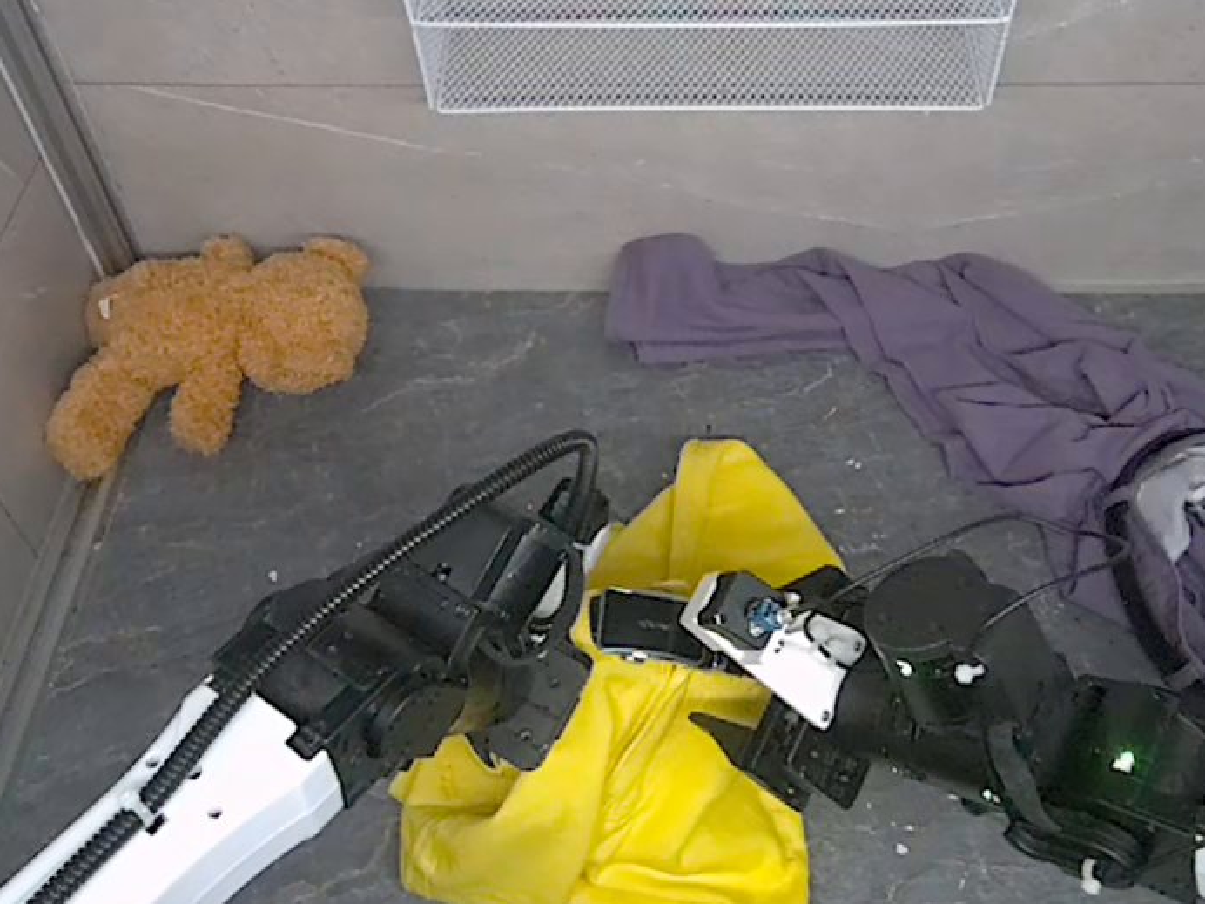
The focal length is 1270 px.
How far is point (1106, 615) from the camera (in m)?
1.00
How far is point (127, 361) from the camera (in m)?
1.08
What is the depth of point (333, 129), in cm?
111.7
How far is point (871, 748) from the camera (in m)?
0.63
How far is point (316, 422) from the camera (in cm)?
113.6
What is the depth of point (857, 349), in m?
1.17
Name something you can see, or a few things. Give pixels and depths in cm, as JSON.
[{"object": "brown teddy bear", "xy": [195, 328], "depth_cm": 107.6}, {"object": "white wire mesh basket", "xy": [509, 14], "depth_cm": 95.3}]
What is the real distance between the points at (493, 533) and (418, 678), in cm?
7.7
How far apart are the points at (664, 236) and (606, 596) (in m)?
0.53
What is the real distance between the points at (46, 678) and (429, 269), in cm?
49.3
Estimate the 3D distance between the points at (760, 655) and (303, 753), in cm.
22.2
